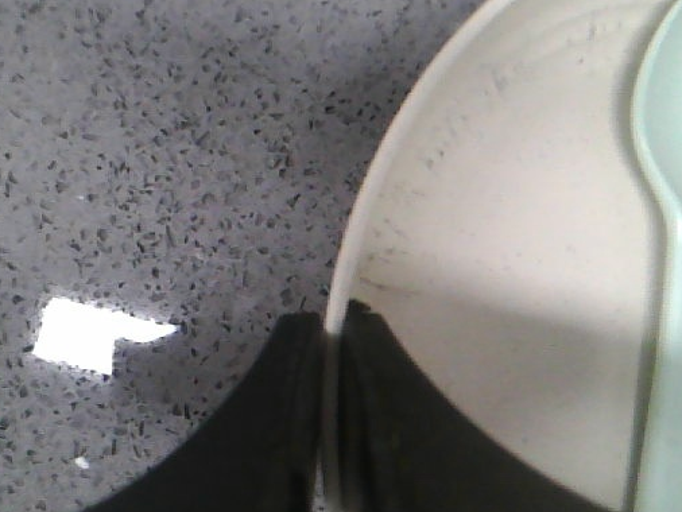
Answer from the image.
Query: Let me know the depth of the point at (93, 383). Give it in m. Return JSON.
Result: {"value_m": 0.176}
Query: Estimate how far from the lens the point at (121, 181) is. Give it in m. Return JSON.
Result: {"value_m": 0.175}
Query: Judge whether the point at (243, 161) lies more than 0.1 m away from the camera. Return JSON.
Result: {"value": true}
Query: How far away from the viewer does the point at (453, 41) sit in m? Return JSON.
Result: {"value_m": 0.148}
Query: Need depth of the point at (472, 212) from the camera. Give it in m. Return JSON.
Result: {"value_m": 0.164}
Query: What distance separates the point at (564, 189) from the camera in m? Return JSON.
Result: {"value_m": 0.174}
